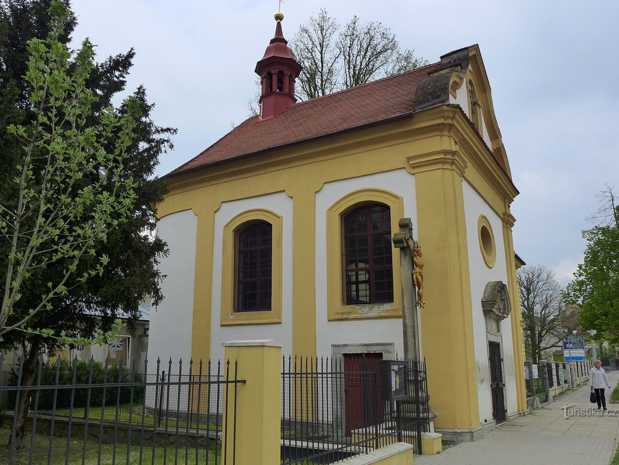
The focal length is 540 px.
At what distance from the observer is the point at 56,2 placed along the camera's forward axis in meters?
5.88

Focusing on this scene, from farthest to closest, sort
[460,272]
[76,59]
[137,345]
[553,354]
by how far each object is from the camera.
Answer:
[553,354] > [137,345] > [460,272] > [76,59]

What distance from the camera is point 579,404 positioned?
1952 cm

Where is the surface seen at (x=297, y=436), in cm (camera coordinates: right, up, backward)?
(-22, -362, -957)

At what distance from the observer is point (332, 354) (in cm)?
1226

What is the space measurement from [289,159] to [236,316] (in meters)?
4.33

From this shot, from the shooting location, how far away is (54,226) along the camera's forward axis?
6598 mm

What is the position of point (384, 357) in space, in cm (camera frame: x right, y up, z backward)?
(160, -269, -1163)

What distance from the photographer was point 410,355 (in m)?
10.4

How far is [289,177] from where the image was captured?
46.3 feet

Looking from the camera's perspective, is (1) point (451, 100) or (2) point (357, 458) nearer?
(2) point (357, 458)

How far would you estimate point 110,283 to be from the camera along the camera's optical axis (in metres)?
10.0

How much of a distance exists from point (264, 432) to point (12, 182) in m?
5.44

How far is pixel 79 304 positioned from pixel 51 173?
17.5 feet

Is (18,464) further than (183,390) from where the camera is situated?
No

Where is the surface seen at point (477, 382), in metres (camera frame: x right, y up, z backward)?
(3.60, -3.22, -11.75)

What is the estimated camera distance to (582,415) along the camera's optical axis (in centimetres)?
1521

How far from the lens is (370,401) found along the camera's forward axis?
7.51 meters

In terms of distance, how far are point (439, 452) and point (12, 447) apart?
787 centimetres

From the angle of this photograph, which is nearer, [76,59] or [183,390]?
[76,59]

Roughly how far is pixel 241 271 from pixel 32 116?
21.5ft

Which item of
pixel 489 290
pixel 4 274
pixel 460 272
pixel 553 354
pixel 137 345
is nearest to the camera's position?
pixel 4 274

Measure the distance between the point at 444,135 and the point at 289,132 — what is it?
493 centimetres
